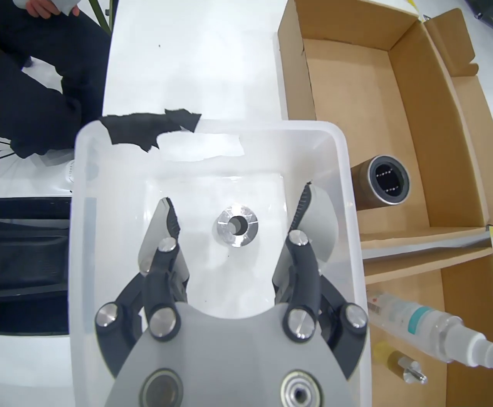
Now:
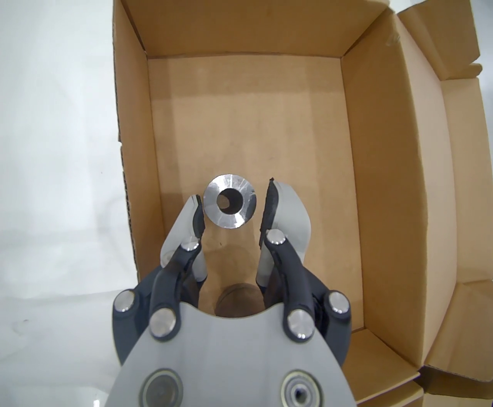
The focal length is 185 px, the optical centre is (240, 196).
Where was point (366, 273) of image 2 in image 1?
[425, 180]
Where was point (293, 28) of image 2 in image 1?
[366, 27]
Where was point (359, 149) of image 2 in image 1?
[407, 99]
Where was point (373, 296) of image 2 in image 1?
[433, 195]
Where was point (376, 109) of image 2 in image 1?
[416, 72]
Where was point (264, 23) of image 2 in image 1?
[352, 22]
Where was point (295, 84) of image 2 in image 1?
[364, 61]
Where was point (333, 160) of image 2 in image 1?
[391, 106]
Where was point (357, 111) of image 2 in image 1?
[403, 78]
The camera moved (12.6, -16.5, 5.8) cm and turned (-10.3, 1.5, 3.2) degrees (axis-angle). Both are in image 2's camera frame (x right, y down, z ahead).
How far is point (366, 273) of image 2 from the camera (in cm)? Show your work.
Same point in image 1: (425, 180)
Lens distortion: too large to triangulate
Depth by eye ≈ 18.8 cm
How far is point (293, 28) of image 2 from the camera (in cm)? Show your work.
Same point in image 1: (366, 27)
Lens distortion: too large to triangulate
Depth by eye ≈ 14.8 cm
